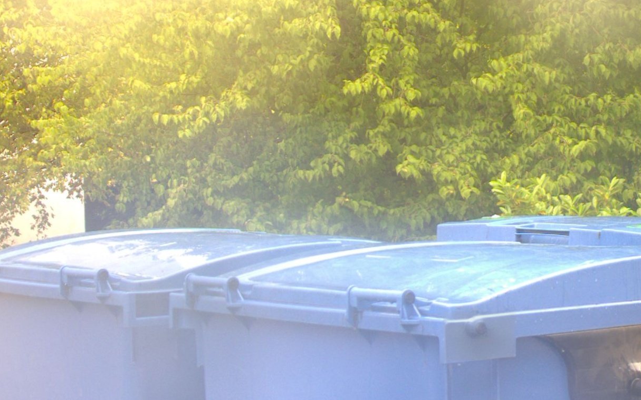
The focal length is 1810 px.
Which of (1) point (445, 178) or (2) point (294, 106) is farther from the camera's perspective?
(2) point (294, 106)

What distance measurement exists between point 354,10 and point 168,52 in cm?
145

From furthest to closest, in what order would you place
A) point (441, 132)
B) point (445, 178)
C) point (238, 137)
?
1. point (238, 137)
2. point (441, 132)
3. point (445, 178)

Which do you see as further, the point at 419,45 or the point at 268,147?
the point at 268,147

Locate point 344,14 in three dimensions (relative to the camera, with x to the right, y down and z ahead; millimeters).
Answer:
(132, -1019, 10004)

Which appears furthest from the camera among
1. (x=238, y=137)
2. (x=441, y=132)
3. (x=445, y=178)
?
(x=238, y=137)

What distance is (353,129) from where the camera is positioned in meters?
10.2

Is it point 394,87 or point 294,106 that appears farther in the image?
point 294,106

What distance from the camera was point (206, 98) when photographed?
36.6 ft

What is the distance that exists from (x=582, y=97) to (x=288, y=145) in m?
2.59

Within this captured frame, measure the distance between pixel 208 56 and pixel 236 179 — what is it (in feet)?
4.28

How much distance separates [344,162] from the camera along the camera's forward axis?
397 inches

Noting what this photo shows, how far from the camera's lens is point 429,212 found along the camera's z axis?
10.2m

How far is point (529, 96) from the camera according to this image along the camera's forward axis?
363 inches

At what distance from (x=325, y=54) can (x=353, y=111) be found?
1.55 feet

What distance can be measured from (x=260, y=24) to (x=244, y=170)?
1487 millimetres

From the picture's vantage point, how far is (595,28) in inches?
368

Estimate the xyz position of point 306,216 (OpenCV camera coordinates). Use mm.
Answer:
(-85, 95, 10722)

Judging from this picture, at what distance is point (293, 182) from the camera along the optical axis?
10686 mm

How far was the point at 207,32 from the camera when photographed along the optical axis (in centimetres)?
1000

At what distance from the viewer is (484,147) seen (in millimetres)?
9827

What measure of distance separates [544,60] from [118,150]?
400cm

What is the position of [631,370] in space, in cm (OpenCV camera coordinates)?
(72, 39, 415)
